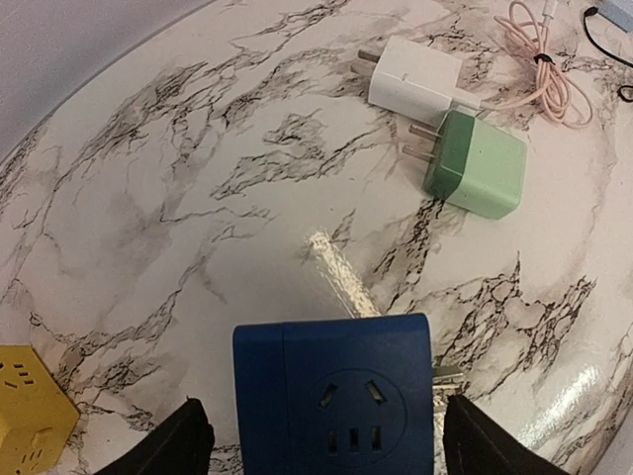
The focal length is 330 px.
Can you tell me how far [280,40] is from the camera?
193 mm

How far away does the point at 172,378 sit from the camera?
0.485 feet

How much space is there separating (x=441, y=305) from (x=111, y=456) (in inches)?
7.86

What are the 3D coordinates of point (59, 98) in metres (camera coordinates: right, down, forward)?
(-0.218, -0.121, 0.199)

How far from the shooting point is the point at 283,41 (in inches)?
7.59

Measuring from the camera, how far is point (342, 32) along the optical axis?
0.633ft

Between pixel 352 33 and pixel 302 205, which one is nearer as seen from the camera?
pixel 302 205

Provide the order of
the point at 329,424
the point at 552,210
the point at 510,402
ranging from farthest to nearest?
the point at 552,210
the point at 510,402
the point at 329,424

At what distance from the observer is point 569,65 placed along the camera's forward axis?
7.27 inches

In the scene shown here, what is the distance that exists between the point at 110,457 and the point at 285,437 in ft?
0.45

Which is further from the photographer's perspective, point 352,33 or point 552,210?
point 352,33

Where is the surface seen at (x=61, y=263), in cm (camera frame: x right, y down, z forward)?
(-16.2, 1.2, 16.4)

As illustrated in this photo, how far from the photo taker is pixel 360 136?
6.82 inches

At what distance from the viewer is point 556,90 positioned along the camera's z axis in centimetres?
17.6

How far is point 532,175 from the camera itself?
0.540ft

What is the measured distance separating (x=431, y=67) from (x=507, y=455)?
0.557 ft

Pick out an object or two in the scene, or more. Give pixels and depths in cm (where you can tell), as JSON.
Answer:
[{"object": "blue cube socket", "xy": [336, 391], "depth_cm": 8.9}, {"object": "yellow cube", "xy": [30, 406]}, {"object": "green plug adapter", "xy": [475, 166], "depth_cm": 13.8}]

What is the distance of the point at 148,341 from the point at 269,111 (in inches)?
5.60
